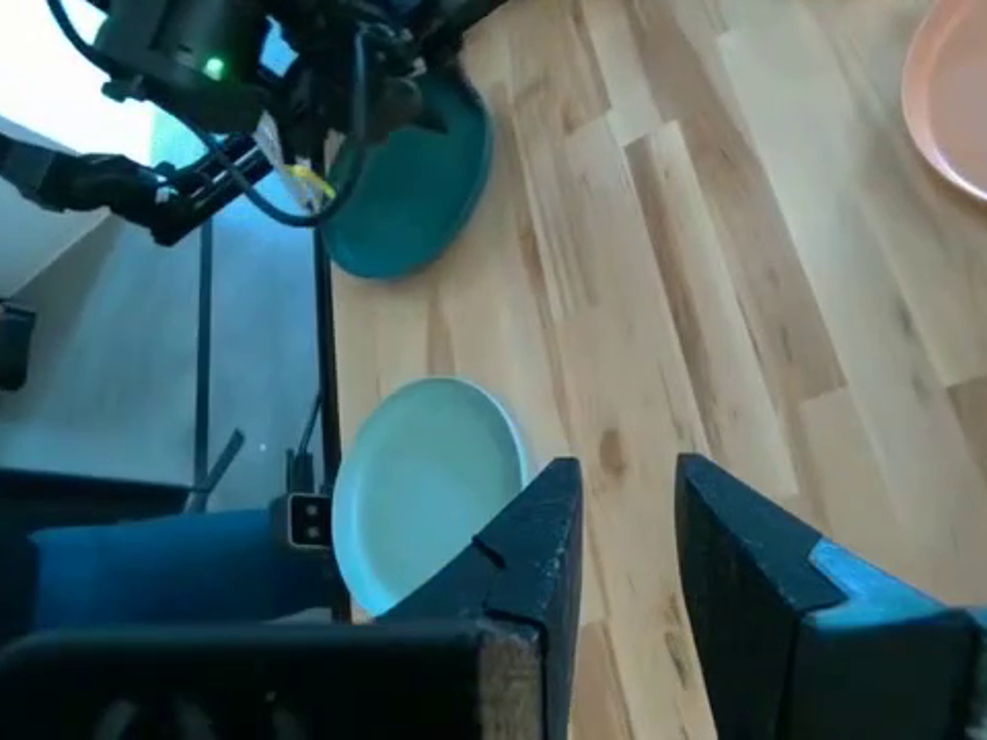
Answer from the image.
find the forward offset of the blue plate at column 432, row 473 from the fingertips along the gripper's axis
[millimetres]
About 361 mm.
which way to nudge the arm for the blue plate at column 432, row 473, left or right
Easy: left.
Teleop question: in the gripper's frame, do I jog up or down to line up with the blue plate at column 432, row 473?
You'd move down.
